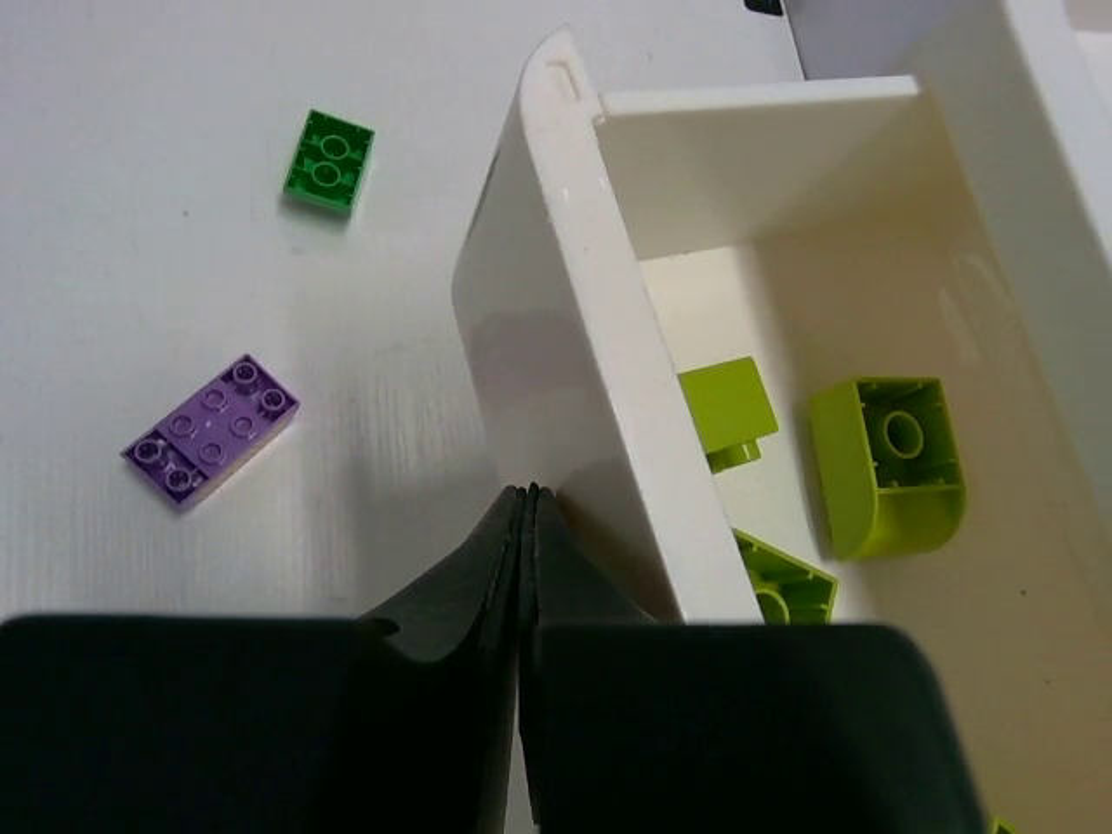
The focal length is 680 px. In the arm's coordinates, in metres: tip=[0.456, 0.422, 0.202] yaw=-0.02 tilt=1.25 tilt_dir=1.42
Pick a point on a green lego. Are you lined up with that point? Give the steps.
Green lego: pixel (329, 164)
Spot straight below the gripper: (527, 503)
Gap right in the picture ≈ -0.054 m
Gap up in the picture ≈ 0.191 m
Picture right, in the arm's axes = (cos(yaw), sin(yaw)) = (cos(-0.02), sin(-0.02)) = (1.000, -0.020)
Picture up, in the arm's axes = (-sin(yaw), cos(yaw)) = (0.020, 1.000)
Move = gap right · picture right + gap up · picture up = -0.054 · (1.000, -0.020) + 0.191 · (0.020, 1.000) = (-0.050, 0.192) m
New position = tip + move = (0.456, 0.422) + (-0.050, 0.192) = (0.406, 0.614) m
Distance to move = √((-0.050)² + 0.192²) = 0.198 m
Lined up (within 0.02 m)? 0.198 ≥ 0.02, so no
